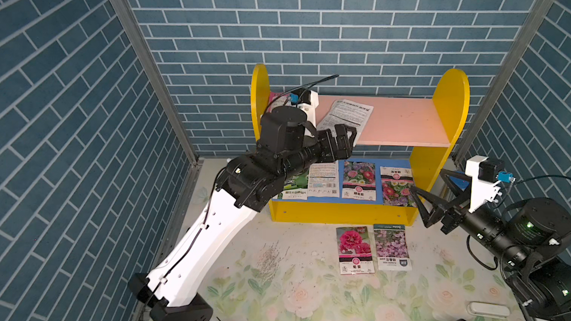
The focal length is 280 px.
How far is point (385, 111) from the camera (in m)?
0.781
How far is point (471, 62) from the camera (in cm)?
94.4
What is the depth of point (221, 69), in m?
0.954
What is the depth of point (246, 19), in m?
0.834
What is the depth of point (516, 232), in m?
0.412
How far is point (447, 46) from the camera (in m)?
0.899
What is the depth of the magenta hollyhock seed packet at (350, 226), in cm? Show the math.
Endpoints: (335, 227), (366, 225)
Actual size ≈ 11.2 cm
Apparent size = √((366 − 335)² + (227 − 225)²) = 31 px
Depth = focal length × actual size ÷ apparent size = 280 × 11.2 ÷ 31 = 101.2 cm
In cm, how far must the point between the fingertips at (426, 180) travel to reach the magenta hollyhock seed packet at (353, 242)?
47.2
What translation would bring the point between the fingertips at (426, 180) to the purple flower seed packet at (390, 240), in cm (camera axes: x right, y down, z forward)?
3.6, 20.5, 40.2
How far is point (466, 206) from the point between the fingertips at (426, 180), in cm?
10.4
